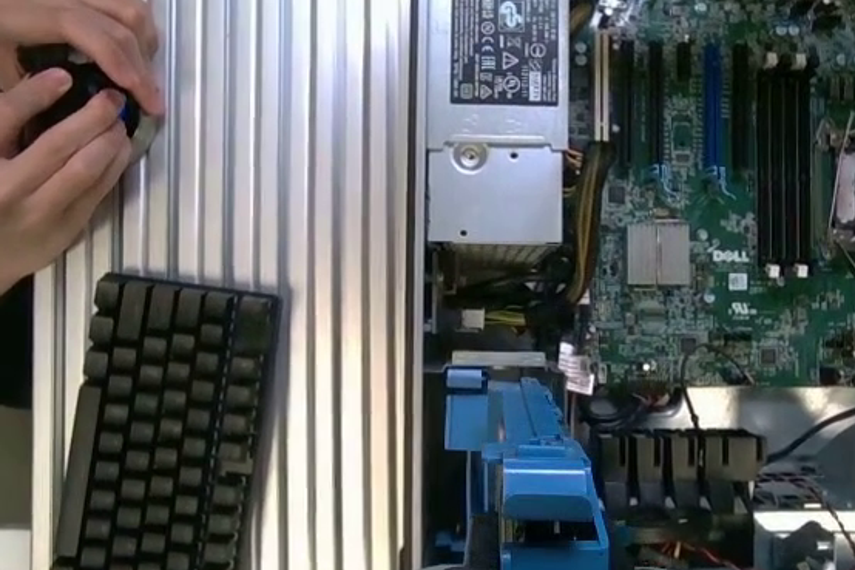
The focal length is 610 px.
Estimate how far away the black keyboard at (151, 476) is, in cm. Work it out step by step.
True size ≈ 11.7 cm
Opposite edges: (69, 463), (247, 493)
Size in the image = √((247 - 69)² + (493 - 463)²) = 181 px
Depth = focal length · true size / size in the image = 610 · 11.7 / 181 = 39.4 cm
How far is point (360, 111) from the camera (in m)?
0.447
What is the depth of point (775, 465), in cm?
43.8
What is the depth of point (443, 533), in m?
0.320
